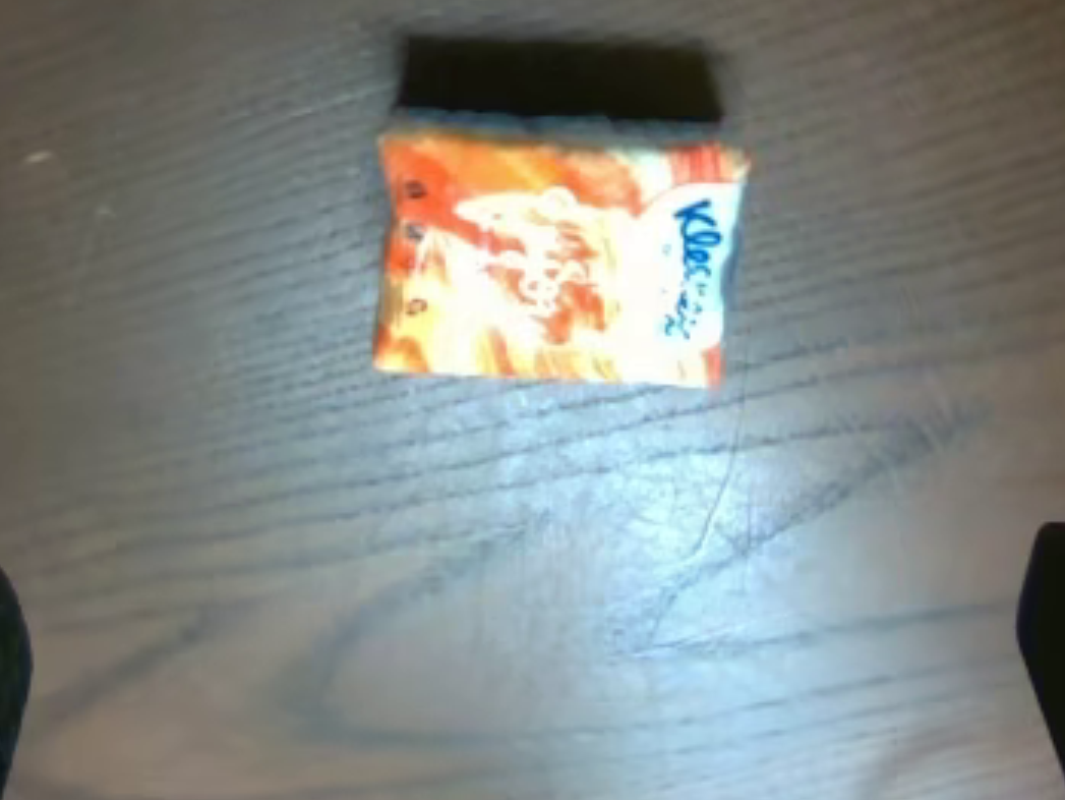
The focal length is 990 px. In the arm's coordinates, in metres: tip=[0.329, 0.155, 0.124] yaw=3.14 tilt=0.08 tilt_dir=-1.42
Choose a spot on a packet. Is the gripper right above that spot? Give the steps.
Packet: at (563, 239)
Where the gripper would land: (507, 258)
Error right in the image ≈ 0.011 m
Error up in the image ≈ 0.004 m
Image right, in the arm's axes = (cos(yaw), sin(yaw)) = (cos(3.14), sin(3.14)) = (-1.000, 0.002)
Image up, in the arm's axes = (-sin(yaw), cos(yaw)) = (-0.002, -1.000)
Move = error right * image right + error up * image up = 0.011 * (-1.000, 0.002) + 0.004 * (-0.002, -1.000) = (-0.011, -0.004) m
New position = tip + move = (0.329, 0.155) + (-0.011, -0.004) = (0.318, 0.151) m
Distance to move = sqrt((-0.011)^2 + (-0.004)^2) = 0.012 m
Lined up (within 0.02 m)? 0.012 < 0.02, so yes
